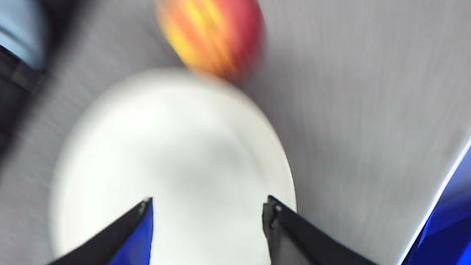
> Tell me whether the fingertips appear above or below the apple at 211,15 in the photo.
Below
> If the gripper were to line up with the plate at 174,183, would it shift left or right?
Left
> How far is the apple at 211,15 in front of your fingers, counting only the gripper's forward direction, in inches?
6.0in
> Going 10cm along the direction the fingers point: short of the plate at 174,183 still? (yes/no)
Yes
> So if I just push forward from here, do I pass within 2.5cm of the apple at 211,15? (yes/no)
No
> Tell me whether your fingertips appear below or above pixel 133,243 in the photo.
Above
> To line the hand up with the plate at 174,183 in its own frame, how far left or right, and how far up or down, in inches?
Left 1.1in; down 3.1in
